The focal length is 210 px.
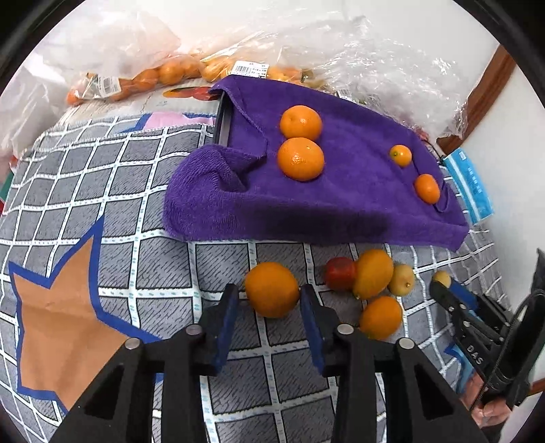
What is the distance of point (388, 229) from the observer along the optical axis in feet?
0.518

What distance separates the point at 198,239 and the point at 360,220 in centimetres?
11.6

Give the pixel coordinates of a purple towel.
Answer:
[341, 204]

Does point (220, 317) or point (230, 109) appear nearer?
point (220, 317)

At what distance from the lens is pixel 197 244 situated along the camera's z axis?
0.138 meters

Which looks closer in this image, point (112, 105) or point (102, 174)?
point (102, 174)

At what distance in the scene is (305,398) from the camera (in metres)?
0.103

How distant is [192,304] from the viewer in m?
0.113

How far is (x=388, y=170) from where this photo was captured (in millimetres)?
235

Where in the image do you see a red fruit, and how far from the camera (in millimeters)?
(340, 273), 135 millimeters

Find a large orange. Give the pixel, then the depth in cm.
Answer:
[271, 289], 11.3 cm

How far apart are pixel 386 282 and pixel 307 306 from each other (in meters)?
0.081

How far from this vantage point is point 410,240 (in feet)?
0.580

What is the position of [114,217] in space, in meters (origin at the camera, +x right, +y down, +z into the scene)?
(-0.117, -0.015, 0.128)

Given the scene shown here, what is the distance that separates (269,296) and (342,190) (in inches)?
5.17

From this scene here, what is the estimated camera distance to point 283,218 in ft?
0.438

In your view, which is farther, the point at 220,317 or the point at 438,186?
the point at 438,186

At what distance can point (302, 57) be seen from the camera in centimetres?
24.6

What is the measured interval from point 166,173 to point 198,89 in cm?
18.1

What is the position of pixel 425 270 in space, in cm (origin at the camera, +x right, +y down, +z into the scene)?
(17.1, 3.7, 18.2)
